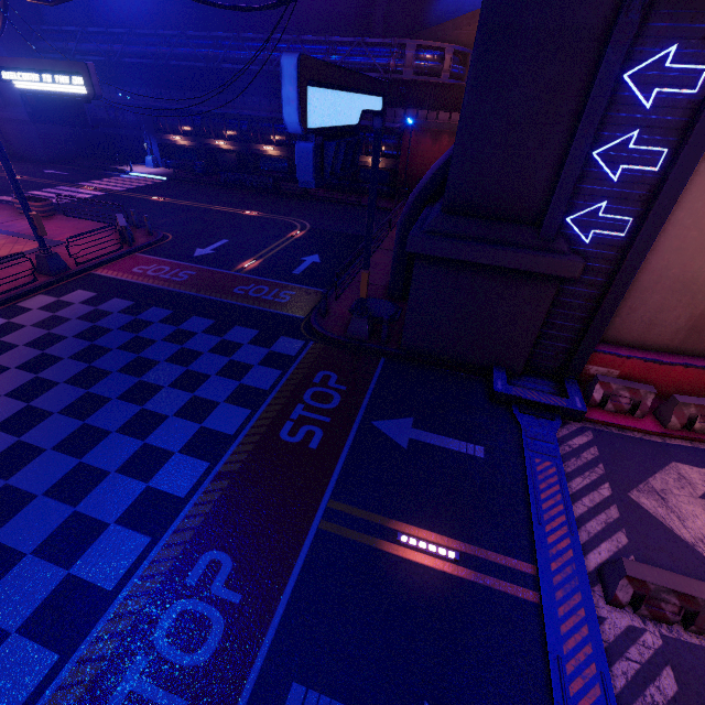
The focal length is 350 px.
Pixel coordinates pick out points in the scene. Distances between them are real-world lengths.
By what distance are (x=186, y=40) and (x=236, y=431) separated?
35.1 metres

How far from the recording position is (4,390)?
9594 millimetres

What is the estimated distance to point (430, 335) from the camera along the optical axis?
37.3 feet

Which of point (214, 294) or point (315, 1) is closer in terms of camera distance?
point (214, 294)

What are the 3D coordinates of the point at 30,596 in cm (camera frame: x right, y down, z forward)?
(-532, 403, 582)

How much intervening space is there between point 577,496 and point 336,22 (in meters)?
57.1

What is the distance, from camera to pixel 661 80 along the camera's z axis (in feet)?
23.4

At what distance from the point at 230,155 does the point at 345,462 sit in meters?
36.3

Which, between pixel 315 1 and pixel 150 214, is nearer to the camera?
pixel 150 214

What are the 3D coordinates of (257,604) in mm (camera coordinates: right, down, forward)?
(-1604, 4237, 5934)

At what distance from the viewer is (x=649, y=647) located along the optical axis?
579cm

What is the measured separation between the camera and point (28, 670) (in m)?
5.09

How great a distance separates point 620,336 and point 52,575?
48.4ft

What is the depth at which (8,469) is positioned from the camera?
767 centimetres

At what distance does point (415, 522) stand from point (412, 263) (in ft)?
33.3

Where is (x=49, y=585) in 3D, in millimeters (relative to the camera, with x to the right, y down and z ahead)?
(-5135, 3942, 5965)

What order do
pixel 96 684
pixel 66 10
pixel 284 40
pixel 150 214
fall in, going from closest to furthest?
1. pixel 96 684
2. pixel 150 214
3. pixel 284 40
4. pixel 66 10

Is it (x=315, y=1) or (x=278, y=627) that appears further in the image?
(x=315, y=1)

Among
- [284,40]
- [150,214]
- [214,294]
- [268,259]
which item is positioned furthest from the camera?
[284,40]

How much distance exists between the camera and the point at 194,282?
1572 centimetres

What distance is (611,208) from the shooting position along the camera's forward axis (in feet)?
27.9

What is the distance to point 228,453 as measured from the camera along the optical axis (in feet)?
27.5

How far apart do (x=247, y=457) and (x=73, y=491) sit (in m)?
3.50
